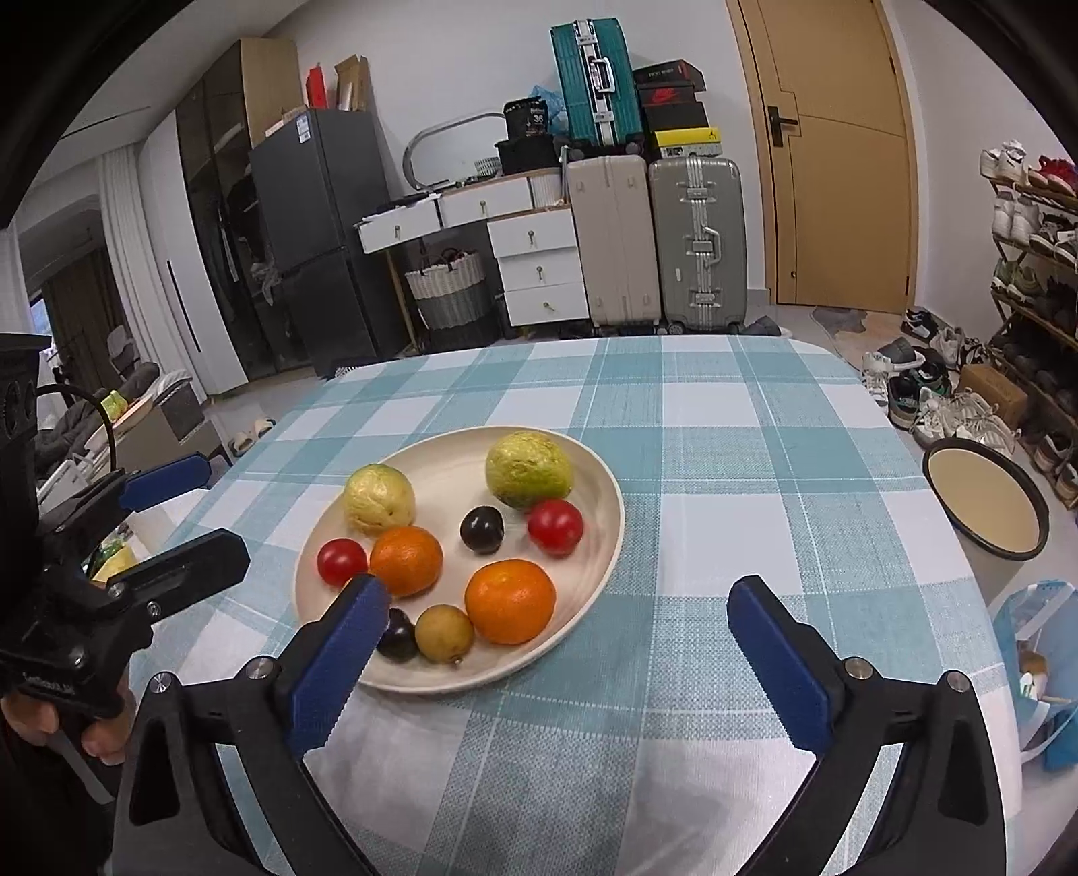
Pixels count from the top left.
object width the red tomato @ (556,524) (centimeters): 3.0
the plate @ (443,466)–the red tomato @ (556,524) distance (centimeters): 12.7
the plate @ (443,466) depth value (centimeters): 30.2
